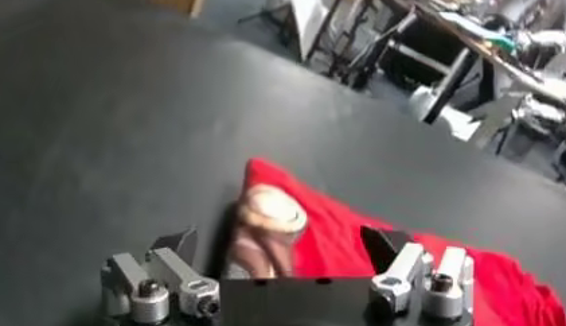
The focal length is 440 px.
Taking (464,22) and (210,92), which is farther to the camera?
(464,22)

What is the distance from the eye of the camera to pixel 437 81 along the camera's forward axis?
3930mm

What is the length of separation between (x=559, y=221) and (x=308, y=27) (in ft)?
9.277

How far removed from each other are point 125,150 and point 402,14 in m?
2.078

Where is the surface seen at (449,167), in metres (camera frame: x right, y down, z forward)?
(0.203, 0.005, 0.549)

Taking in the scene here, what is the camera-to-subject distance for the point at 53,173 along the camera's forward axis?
0.253 metres

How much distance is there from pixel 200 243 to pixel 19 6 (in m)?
0.293

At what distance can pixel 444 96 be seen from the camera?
2408 mm

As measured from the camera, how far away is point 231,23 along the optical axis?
317.5cm

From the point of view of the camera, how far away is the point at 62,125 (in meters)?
0.288

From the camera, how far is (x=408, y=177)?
475 millimetres

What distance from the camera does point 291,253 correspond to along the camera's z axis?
0.237 m

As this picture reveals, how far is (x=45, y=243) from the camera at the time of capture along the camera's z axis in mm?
217

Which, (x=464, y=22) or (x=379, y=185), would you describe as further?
(x=464, y=22)

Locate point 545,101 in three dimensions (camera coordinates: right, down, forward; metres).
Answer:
(1.148, -0.269, 1.958)

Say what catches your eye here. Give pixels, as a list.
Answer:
- red shirt [479,275]

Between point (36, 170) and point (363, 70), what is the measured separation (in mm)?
2175

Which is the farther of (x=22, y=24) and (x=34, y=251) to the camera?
(x=22, y=24)
